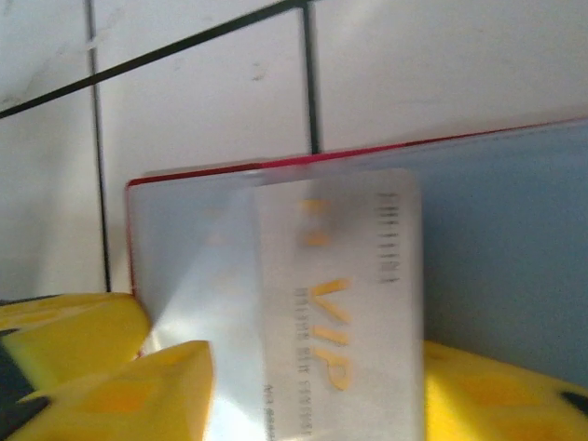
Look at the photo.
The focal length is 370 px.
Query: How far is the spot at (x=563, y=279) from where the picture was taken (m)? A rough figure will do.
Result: 0.08 metres.
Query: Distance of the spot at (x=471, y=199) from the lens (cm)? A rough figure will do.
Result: Estimated at 9 centimetres.
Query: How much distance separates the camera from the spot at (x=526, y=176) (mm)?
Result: 81 millimetres or so.
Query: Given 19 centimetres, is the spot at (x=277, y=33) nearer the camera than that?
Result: yes
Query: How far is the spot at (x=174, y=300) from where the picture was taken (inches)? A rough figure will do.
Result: Roughly 5 inches.
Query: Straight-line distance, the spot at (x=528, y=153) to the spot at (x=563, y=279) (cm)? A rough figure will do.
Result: Approximately 3 centimetres.
